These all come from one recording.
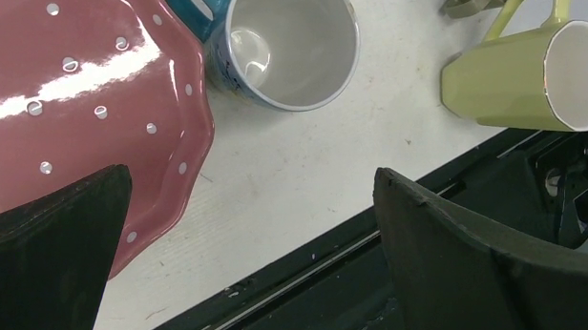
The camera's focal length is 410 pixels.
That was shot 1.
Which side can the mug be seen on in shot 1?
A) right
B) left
A
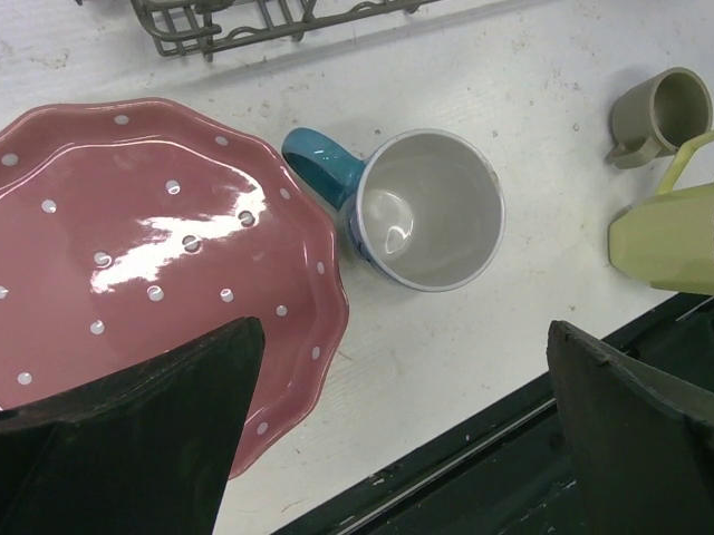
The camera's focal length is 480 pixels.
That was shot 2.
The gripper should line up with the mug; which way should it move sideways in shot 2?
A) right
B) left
A
